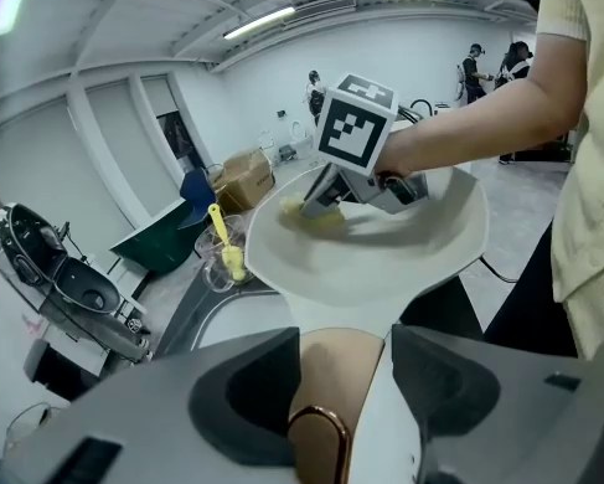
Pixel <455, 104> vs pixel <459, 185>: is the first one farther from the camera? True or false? True
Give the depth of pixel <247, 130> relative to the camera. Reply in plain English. Pixel <247, 130> is at a depth of 14.0 ft.
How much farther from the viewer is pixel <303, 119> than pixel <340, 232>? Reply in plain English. Pixel <303, 119> sits deeper in the scene than pixel <340, 232>, by 11.8 ft.
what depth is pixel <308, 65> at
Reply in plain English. The camera is separated from pixel <308, 65> by 10.1 ft.
